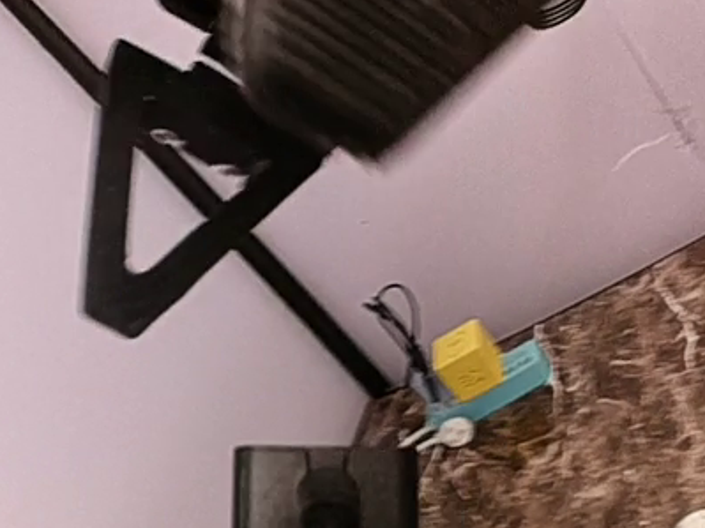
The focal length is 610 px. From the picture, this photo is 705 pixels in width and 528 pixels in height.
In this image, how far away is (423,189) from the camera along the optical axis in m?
0.821

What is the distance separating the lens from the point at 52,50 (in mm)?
819

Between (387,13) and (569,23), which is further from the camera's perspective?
(569,23)

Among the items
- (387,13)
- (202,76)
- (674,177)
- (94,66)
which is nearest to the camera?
(387,13)

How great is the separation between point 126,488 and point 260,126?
0.563 meters

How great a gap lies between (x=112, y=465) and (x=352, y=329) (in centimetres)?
47.7

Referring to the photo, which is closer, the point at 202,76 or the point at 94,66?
the point at 202,76

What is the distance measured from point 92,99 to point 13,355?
1.486 feet

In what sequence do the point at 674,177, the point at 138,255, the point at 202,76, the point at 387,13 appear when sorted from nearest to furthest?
the point at 387,13 < the point at 202,76 < the point at 674,177 < the point at 138,255

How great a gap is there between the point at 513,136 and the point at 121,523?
65.1 cm

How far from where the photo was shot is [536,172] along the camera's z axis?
0.758 meters

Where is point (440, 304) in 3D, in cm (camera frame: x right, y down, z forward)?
(13.3, 6.0, 90.5)

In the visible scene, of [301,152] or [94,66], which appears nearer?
[301,152]

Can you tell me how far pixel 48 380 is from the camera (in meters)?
0.591

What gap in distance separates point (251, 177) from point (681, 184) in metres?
0.709

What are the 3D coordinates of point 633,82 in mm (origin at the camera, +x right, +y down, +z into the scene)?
(341, -221, 661)

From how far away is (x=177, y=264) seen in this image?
0.137 meters

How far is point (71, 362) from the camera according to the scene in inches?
24.59

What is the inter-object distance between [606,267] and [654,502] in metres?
0.421

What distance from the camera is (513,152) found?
75.5cm

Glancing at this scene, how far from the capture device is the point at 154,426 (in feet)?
2.189

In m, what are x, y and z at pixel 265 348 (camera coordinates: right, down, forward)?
(-0.126, 0.123, 0.870)

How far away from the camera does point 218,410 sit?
75.0 cm
